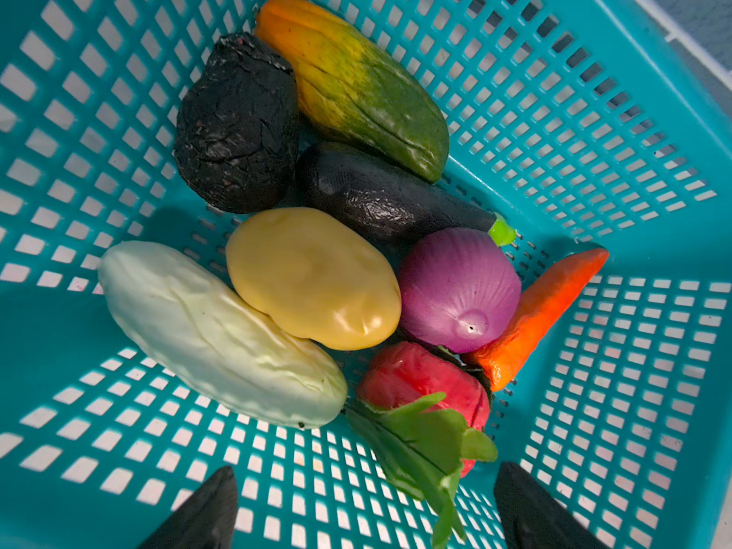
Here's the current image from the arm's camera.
For the pale cucumber, the stationary target, which direction must the teal basket at [651, 333] be moved horizontally in the image?
A: left
B: right
A
to bring the pale cucumber to the teal basket at [651, 333], closer to camera or farther from camera?
A: farther
B: closer
A
